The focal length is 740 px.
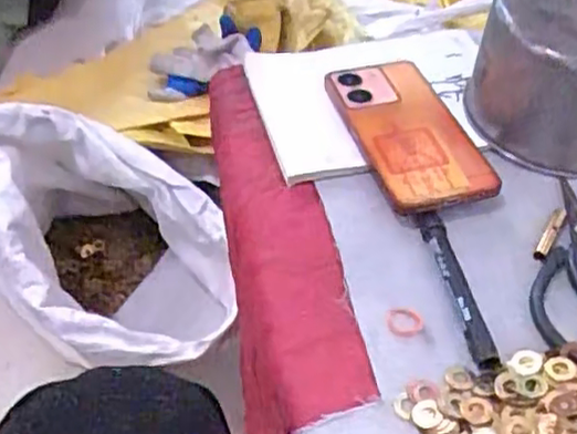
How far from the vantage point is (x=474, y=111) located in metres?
0.54

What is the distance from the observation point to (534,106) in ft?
1.60

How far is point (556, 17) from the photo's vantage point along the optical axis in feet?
1.45

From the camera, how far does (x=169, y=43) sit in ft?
3.50

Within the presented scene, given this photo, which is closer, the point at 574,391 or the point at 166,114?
the point at 574,391

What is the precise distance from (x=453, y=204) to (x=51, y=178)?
491 millimetres

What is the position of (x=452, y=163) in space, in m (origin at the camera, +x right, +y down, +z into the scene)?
(0.108, -0.035, 0.477)

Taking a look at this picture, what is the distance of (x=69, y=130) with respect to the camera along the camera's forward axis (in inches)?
29.10

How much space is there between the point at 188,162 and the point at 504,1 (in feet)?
1.63

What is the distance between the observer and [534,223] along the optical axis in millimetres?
471

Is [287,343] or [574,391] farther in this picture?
[287,343]

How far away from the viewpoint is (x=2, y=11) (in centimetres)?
107.7

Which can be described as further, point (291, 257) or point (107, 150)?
point (107, 150)

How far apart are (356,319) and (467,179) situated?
0.12 metres

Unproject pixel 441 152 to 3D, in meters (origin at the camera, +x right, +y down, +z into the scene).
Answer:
(0.102, -0.043, 0.484)

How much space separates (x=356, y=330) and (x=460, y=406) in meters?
0.07

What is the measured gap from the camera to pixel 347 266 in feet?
1.47

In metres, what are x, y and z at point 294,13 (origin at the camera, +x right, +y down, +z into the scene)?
(0.009, -0.286, 1.032)

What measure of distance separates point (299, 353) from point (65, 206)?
59.0 centimetres

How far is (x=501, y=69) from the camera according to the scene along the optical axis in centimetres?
49.8

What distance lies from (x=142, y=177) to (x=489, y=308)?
16.65 inches

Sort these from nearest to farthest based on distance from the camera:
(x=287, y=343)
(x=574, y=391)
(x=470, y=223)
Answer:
(x=574, y=391) < (x=287, y=343) < (x=470, y=223)

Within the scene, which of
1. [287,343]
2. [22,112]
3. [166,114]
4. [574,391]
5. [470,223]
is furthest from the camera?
[166,114]
